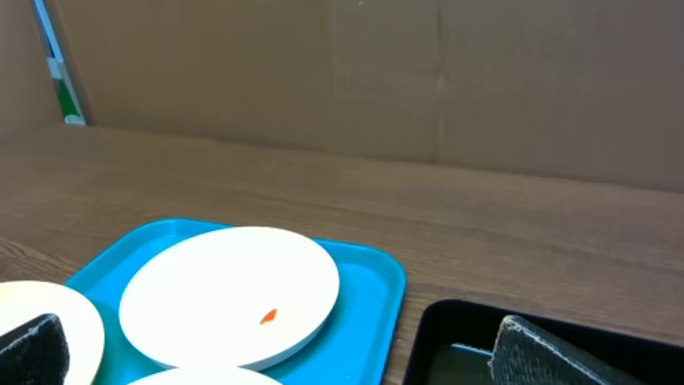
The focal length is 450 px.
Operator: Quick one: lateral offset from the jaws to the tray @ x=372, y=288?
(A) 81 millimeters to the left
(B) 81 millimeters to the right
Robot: (B) 81 millimeters to the right
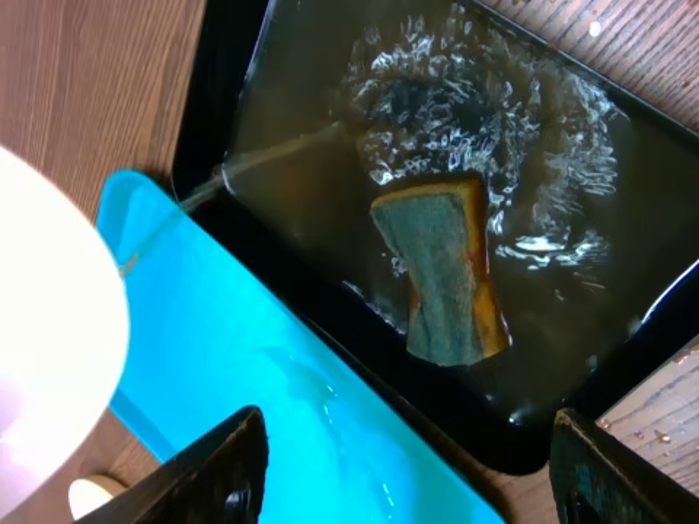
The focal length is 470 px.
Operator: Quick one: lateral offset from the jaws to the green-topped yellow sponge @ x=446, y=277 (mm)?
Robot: 19 millimeters to the right
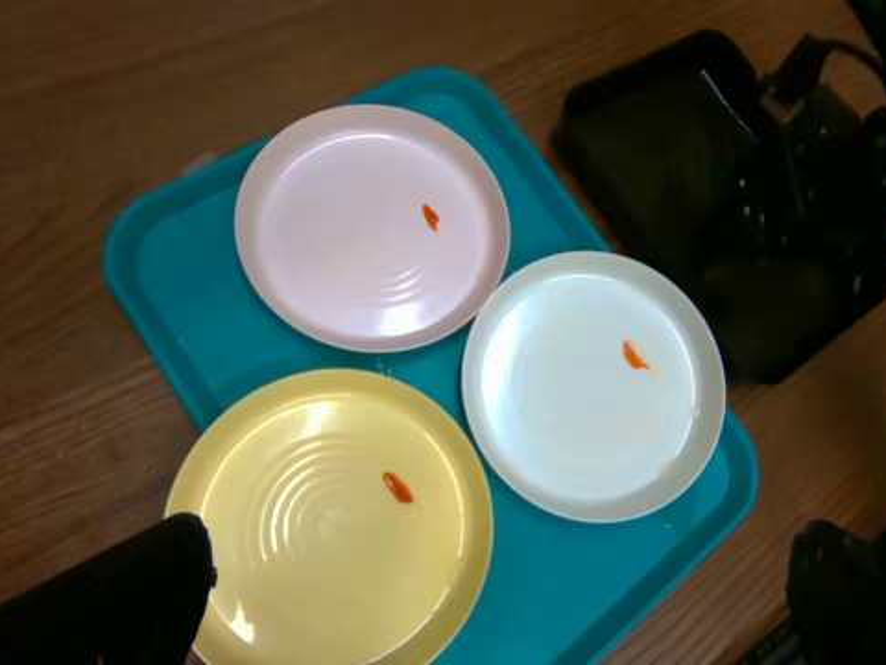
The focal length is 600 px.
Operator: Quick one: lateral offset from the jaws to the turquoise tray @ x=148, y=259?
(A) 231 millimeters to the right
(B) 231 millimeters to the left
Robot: (B) 231 millimeters to the left
